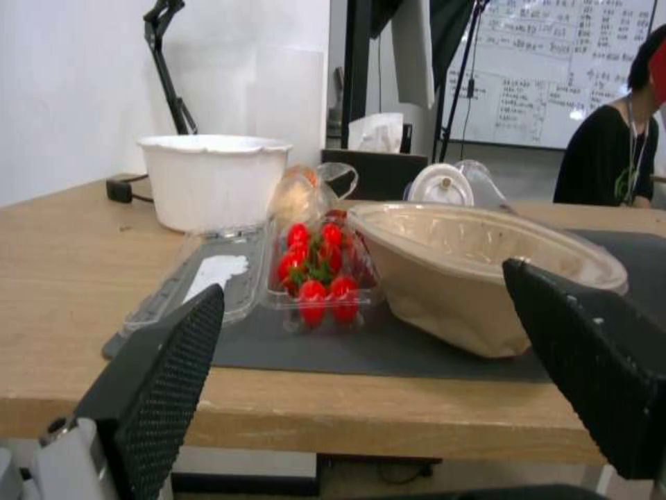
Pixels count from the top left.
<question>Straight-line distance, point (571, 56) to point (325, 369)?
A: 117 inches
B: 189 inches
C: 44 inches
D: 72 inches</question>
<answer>A: 117 inches</answer>
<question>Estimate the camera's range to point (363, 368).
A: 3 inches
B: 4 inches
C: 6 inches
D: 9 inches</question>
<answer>D: 9 inches</answer>
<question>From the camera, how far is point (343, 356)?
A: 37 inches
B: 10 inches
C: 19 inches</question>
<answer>B: 10 inches</answer>
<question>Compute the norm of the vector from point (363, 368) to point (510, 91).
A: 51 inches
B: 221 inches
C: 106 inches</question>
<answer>C: 106 inches</answer>
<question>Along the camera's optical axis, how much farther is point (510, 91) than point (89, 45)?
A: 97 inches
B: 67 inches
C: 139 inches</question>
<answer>B: 67 inches</answer>
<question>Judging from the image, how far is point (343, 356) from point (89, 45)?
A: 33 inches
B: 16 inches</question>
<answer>A: 33 inches</answer>
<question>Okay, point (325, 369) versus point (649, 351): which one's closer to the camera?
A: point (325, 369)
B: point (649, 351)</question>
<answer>B: point (649, 351)</answer>
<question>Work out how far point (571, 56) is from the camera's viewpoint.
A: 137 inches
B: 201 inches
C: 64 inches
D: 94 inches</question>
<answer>D: 94 inches</answer>
